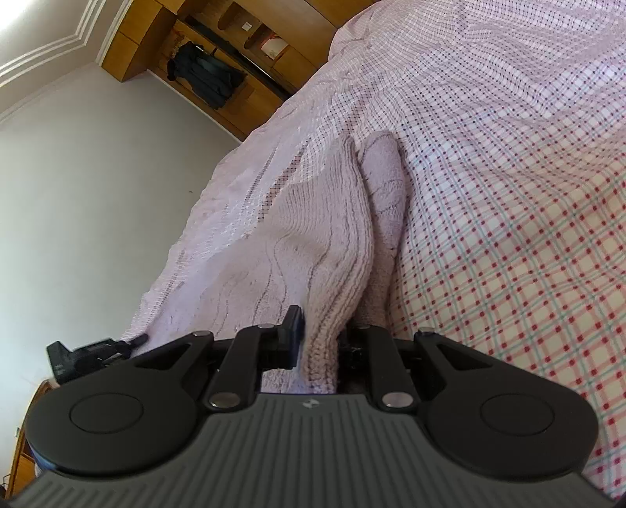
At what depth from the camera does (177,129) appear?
3.03 meters

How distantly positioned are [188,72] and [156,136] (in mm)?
902

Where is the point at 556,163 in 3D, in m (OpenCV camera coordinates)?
(0.151, -0.054, 0.128)

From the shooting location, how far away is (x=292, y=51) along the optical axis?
2.43m

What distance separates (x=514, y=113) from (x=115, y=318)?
2263mm

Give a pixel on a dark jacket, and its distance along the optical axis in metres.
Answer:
(205, 74), 2.768 metres

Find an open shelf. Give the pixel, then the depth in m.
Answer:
(250, 43), 2.686 m

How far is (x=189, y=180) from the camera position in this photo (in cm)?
280.0

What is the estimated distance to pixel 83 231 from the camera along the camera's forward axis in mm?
1754

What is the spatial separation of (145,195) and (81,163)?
2.407 ft

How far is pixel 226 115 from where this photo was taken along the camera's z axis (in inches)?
135.42

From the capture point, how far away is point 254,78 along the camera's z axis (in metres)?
2.92

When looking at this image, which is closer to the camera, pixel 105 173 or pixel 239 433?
pixel 239 433

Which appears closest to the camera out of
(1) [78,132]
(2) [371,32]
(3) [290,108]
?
(2) [371,32]

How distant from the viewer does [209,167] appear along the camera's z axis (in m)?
3.10

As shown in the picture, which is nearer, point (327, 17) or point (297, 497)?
point (297, 497)

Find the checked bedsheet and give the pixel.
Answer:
(509, 195)

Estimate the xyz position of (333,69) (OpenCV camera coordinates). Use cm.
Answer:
(8.1, -67.4, 93.9)

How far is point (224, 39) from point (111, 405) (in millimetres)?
3849

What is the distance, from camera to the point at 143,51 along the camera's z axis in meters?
2.46
